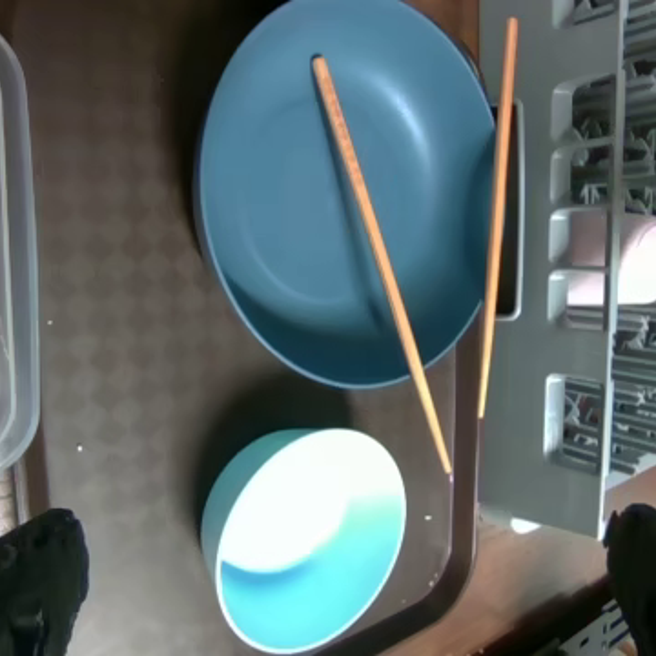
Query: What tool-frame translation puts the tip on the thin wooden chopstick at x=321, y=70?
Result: Left by 1.2 centimetres; up by 5.8 centimetres; forward by 27.5 centimetres
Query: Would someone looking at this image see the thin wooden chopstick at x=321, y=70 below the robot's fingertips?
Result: No
